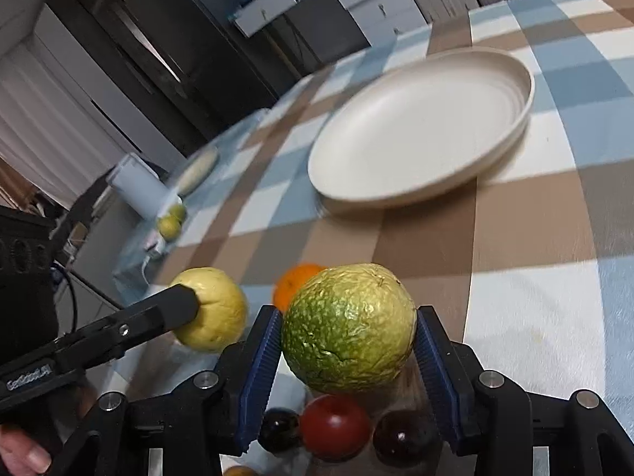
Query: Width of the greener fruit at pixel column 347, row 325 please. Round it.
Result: 0.04 m
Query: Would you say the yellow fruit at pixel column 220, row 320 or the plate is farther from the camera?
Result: The plate
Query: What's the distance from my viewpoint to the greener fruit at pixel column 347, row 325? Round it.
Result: 0.10 m
